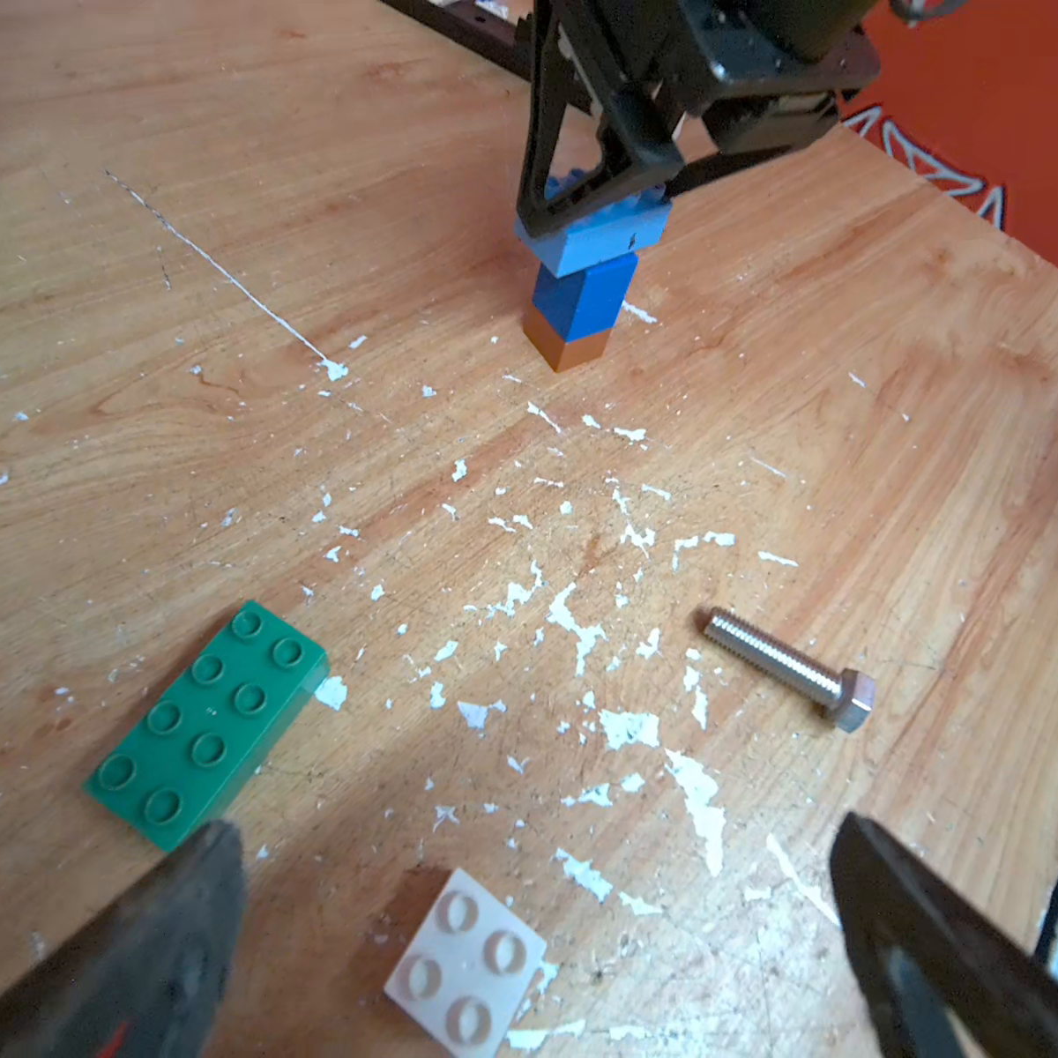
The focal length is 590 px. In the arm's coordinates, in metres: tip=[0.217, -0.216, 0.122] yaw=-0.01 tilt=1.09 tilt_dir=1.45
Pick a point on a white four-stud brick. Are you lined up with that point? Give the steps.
White four-stud brick: at (467, 961)
Spot straight below the gripper: (469, 890)
Error right in the picture ≈ 0.000 m
Error up in the picture ≈ -0.015 m
Picture right, in the arm's axes = (cos(yaw), sin(yaw)) = (cos(-0.01), sin(-0.01)) = (1.000, -0.010)
Picture up, in the arm's axes = (-sin(yaw), cos(yaw)) = (0.010, 1.000)
Move = error right × picture right + error up × picture up = 0.000 × (1.000, -0.010) + (-0.015) × (0.010, 1.000) = (0.000, -0.015) m
Target = tip + move = (0.217, -0.216) + (0.000, -0.015) = (0.217, -0.231) m
Distance to move = √(0.000² + (-0.015)²) = 0.015 m
Lined up (within 0.02 m)? 0.015 < 0.02, so yes
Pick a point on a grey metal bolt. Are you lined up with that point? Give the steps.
Grey metal bolt: at (787, 670)
Spot straight below the gripper: (469, 890)
Error right in the picture ≈ 0.122 m
Error up in the picture ≈ 0.071 m
Picture right, in the arm's axes = (cos(yaw), sin(yaw)) = (cos(-0.01), sin(-0.01)) = (1.000, -0.010)
Picture up, in the arm's axes = (-sin(yaw), cos(yaw)) = (0.010, 1.000)
Move = error right × picture right + error up × picture up = 0.122 × (1.000, -0.010) + 0.071 × (0.010, 1.000) = (0.123, 0.070) m
Target = tip + move = (0.217, -0.216) + (0.123, 0.070) = (0.340, -0.146) m
Distance to move = √(0.123² + 0.070²) = 0.142 m
Lined up (within 0.02 m)? 0.142 ≥ 0.02, so no
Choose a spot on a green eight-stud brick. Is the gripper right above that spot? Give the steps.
Green eight-stud brick: at (209, 723)
Spot straight below the gripper: (469, 890)
Error right in the picture ≈ -0.080 m
Error up in the picture ≈ 0.039 m
Picture right, in the arm's axes = (cos(yaw), sin(yaw)) = (cos(-0.01), sin(-0.01)) = (1.000, -0.010)
Picture up, in the arm's axes = (-sin(yaw), cos(yaw)) = (0.010, 1.000)
Move = error right × picture right + error up × picture up = -0.080 × (1.000, -0.010) + 0.039 × (0.010, 1.000) = (-0.080, 0.040) m
Target = tip + move = (0.217, -0.216) + (-0.080, 0.040) = (0.137, -0.176) m
Distance to move = √((-0.080)² + 0.040²) = 0.089 m
Lined up (within 0.02 m)? 0.089 ≥ 0.02, so no
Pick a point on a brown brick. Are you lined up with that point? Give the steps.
Brown brick: at (571, 353)
Spot straight below the gripper: (469, 890)
Error right in the picture ≈ 0.041 m
Error up in the picture ≈ 0.222 m
Picture right, in the arm's axes = (cos(yaw), sin(yaw)) = (cos(-0.01), sin(-0.01)) = (1.000, -0.010)
Picture up, in the arm's axes = (-sin(yaw), cos(yaw)) = (0.010, 1.000)
Move = error right × picture right + error up × picture up = 0.041 × (1.000, -0.010) + 0.222 × (0.010, 1.000) = (0.043, 0.222) m
Target = tip + move = (0.217, -0.216) + (0.043, 0.222) = (0.260, 0.006) m
Distance to move = √(0.043² + 0.222²) = 0.226 m
Lined up (within 0.02 m)? 0.226 ≥ 0.02, so no
